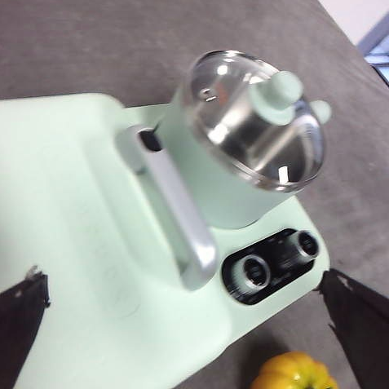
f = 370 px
the depth at the lid seen at <253, 120>? A rough figure will do.
Answer:
That's 324 millimetres.
Give the horizontal offset in the image from the fingertips to the lid seen at <253, 120>. A rough figure will do.
Answer:
Best guess: 58 millimetres to the right.
wrist view, fingers at the lid seen at <253, 120>, up or down?
Answer:
Go up to aim at the lid seen at <253, 120>.
